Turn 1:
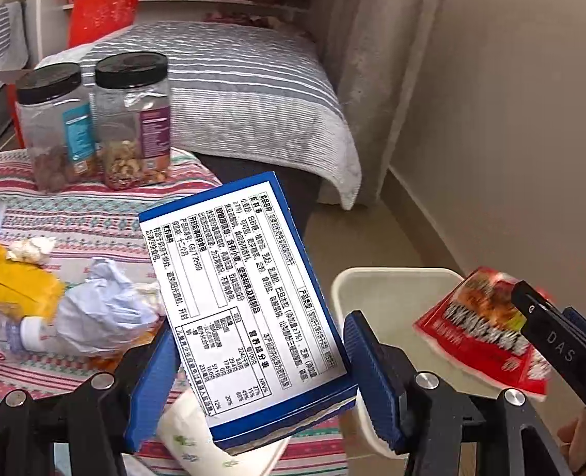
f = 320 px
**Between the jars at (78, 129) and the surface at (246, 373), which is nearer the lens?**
surface at (246, 373)

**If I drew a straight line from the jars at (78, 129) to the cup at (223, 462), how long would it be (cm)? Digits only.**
38.4

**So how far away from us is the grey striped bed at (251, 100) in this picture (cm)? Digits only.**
44.0

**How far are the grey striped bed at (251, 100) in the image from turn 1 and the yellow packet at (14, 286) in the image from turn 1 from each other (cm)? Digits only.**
39.8

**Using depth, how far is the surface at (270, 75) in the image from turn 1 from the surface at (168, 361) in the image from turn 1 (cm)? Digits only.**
47.0

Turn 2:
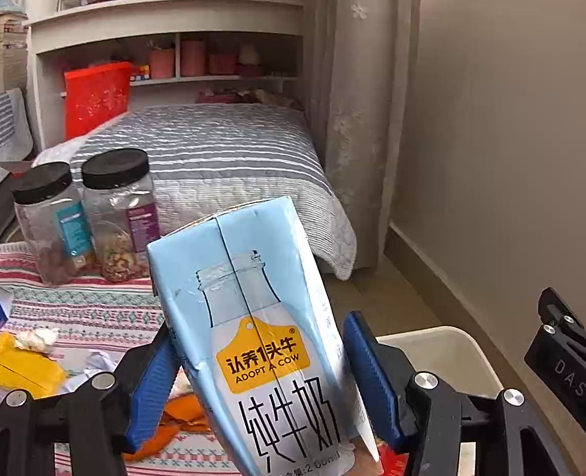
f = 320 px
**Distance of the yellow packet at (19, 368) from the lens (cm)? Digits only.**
23.2

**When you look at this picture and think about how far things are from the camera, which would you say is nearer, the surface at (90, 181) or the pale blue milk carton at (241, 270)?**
pale blue milk carton at (241, 270)

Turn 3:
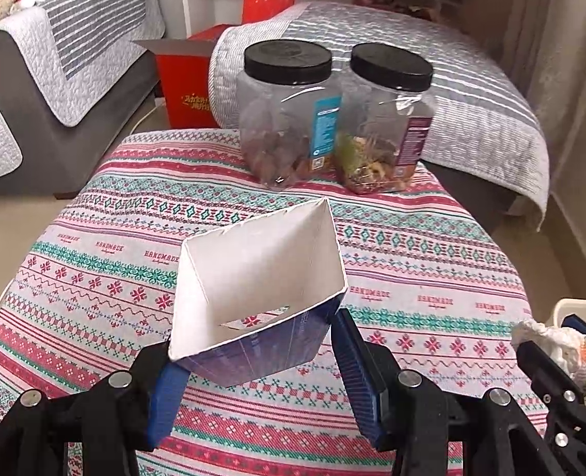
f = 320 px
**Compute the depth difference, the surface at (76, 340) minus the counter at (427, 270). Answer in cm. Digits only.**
-7.9

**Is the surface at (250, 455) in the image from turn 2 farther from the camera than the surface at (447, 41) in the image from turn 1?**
no

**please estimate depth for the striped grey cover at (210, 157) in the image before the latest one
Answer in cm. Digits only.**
49.6

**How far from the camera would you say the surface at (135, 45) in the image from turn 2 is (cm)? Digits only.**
99.0

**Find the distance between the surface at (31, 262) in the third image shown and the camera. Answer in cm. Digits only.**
29.1

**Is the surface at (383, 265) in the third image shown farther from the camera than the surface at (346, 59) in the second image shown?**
no

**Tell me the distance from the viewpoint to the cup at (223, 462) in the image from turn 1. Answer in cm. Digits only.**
16.2

